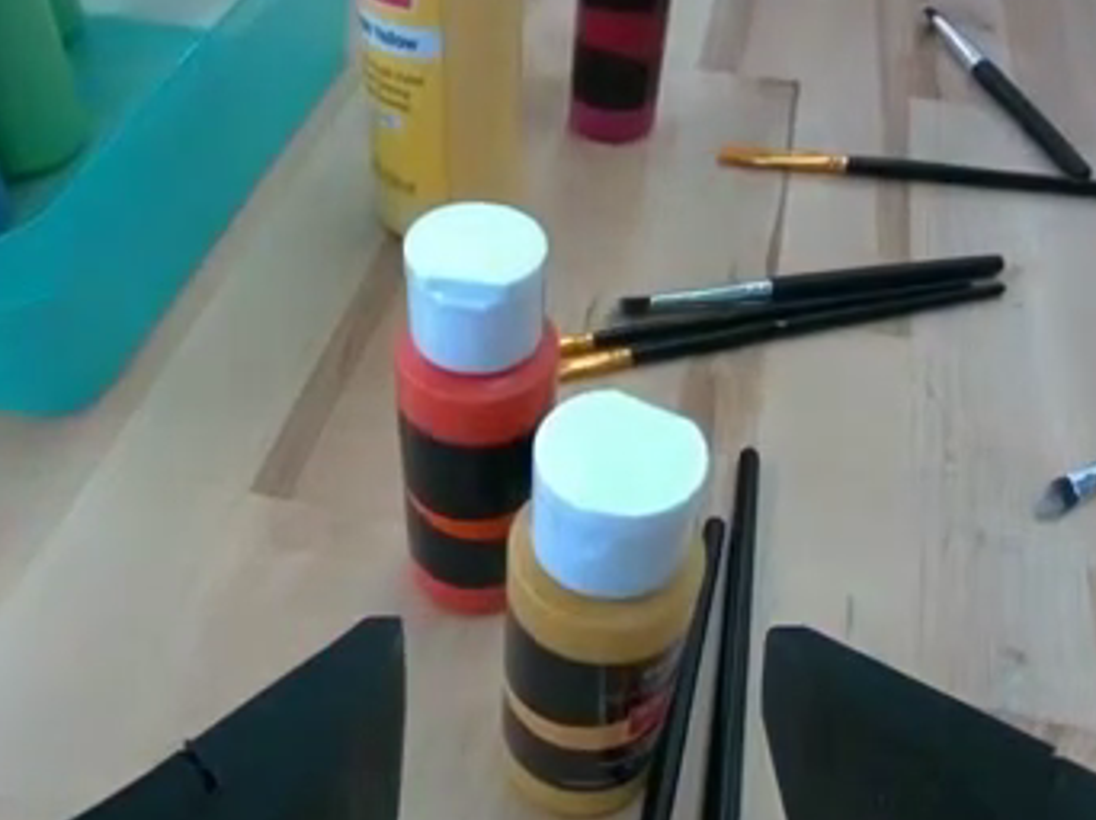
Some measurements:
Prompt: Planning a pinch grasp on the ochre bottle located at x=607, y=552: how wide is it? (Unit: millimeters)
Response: 32 millimeters.

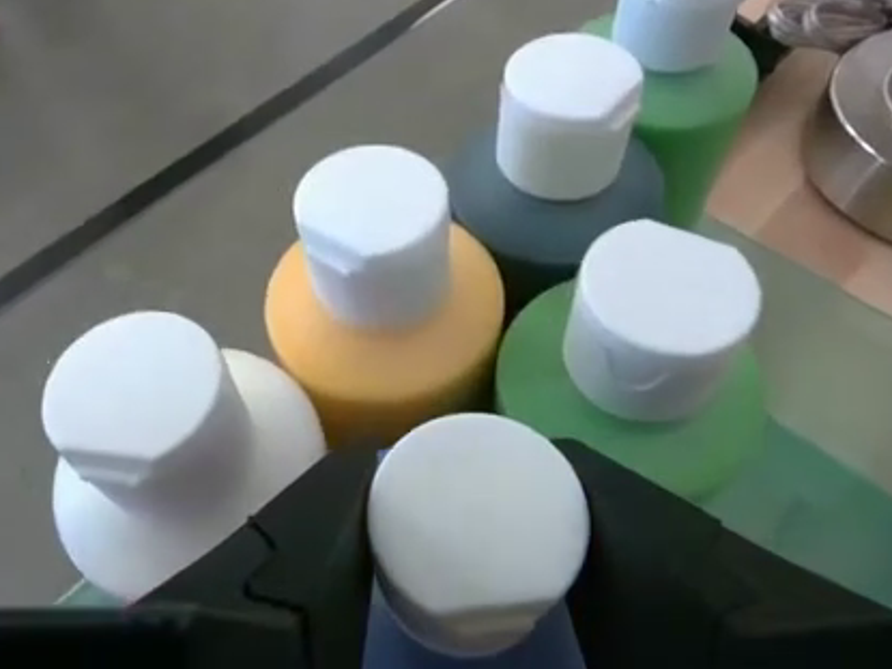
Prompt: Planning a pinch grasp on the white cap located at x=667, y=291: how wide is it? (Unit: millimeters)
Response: 24 millimeters.

